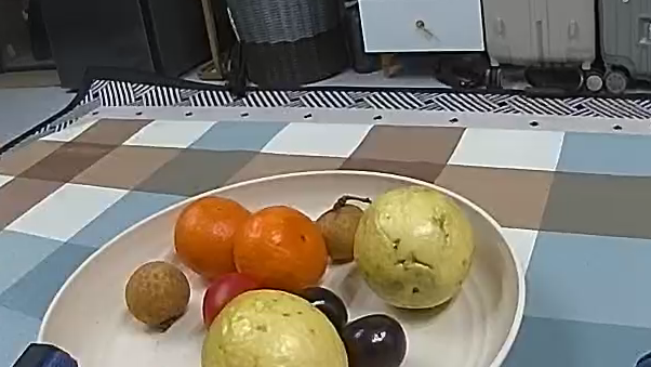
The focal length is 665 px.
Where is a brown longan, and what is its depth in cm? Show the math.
Location: (158, 292)
Opposite edges: (135, 269), (179, 318)
Size in the image = √((179 − 135)² + (318 − 269)²) = 66 px
True size ≈ 3.0 cm
Distance from the camera = focal length × true size ÷ size in the image = 665 × 3.0 ÷ 66 = 30.2 cm
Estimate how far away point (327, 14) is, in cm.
203.4
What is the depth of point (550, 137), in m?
0.421
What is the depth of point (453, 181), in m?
0.386
